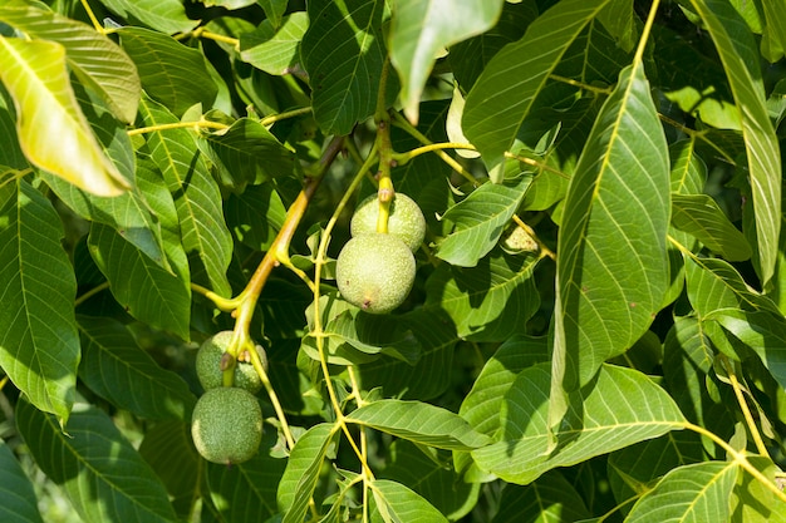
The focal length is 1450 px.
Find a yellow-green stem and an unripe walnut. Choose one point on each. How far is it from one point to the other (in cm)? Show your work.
Yellow-green stem: pixel (743, 405), depth: about 76.7 cm
Unripe walnut: pixel (376, 272), depth: about 75.3 cm
Difference across the image: about 20.7 cm
Depth difference = 76.7 - 75.3 = 1.4 cm
Distance = sqrt(difference across the image^2 + depth difference^2) = sqrt(20.7^2 + 1.4^2) = 20.7 cm
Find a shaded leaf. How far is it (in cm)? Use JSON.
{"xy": [610, 238], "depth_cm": 66.9}
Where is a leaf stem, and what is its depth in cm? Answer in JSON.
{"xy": [177, 127], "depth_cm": 82.7}
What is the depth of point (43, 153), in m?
0.571
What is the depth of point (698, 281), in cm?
78.7
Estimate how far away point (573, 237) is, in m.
0.666
